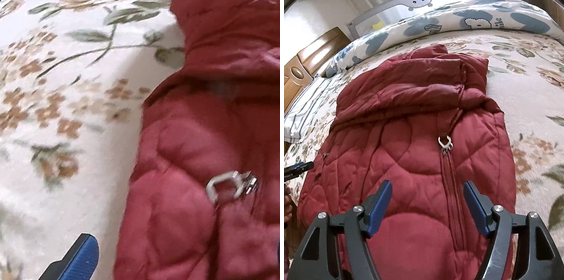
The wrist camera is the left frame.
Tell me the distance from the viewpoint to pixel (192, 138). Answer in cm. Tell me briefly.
Pixel (192, 138) lies at roughly 17.1 centimetres from the camera.

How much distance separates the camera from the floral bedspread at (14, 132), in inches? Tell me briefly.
From where the picture was taken, the floral bedspread at (14, 132) is about 10.0 inches away.

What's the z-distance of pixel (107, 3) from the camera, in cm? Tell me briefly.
Along the camera's viewing axis, pixel (107, 3) is 38.7 centimetres out.

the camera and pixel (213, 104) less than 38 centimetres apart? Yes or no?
Yes

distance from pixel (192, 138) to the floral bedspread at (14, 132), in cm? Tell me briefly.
A string stretched from pixel (192, 138) to the floral bedspread at (14, 132) would measure 20.2 centimetres.

